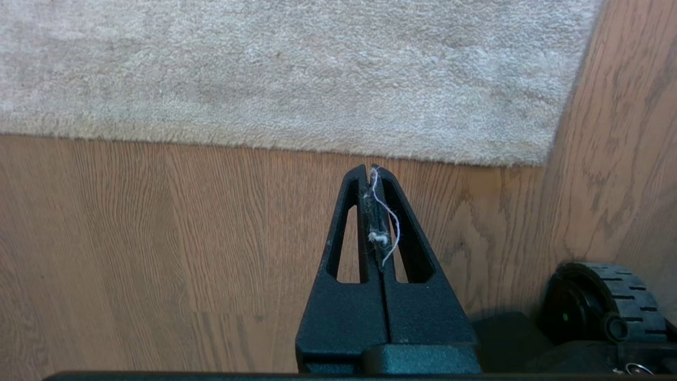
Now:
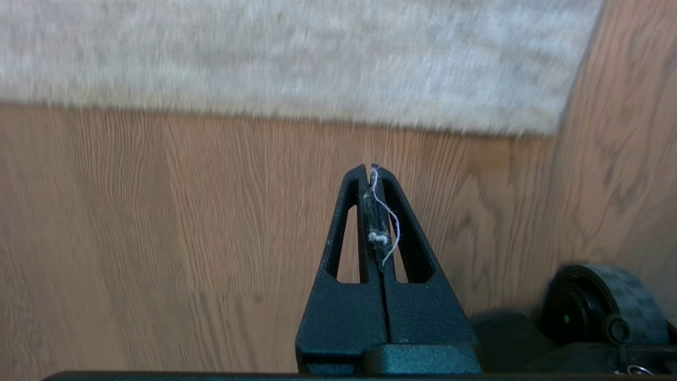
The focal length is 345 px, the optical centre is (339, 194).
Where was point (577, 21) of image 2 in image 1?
[562, 61]
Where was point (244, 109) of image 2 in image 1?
[244, 140]
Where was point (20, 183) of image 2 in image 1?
[27, 209]
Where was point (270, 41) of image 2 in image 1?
[269, 79]
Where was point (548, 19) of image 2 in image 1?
[535, 59]
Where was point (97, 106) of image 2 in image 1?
[102, 138]
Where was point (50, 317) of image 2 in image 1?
[55, 336]
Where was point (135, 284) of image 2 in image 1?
[139, 304]
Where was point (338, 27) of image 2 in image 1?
[335, 66]
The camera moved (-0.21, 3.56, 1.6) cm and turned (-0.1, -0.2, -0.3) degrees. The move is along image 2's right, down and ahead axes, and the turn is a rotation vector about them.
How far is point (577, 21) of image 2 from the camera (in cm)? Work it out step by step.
Same point in image 1: (562, 61)
Lens distortion: small
Without the rotation = (562, 61) rotated by (0.1, 0.2, 0.3) degrees = (565, 61)
Parallax in y = 61 - 21 = 40 px
Pixels from centre = 61 - 194 = -133 px
Depth = (focal length × move down - pixels from centre × move ahead) / parallax = (345 × 3.56 - (-133) × 1.6) / 40 = (1228.2 - (-212.8)) / 40 = 1441 / 40 = 36.0 cm
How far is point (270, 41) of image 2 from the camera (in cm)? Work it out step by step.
Same point in image 1: (269, 79)
Lens distortion: small
Without the rotation = (269, 79) rotated by (0.1, 0.2, 0.3) degrees = (271, 78)
Parallax in y = 78 - 41 = 37 px
Pixels from centre = 78 - 194 = -116 px
Depth = (focal length × move down - pixels from centre × move ahead) / parallax = (345 × 3.56 - (-116) × 1.6) / 37 = (1228.2 - (-185.6)) / 37 = 1413.8 / 37 = 38.2 cm
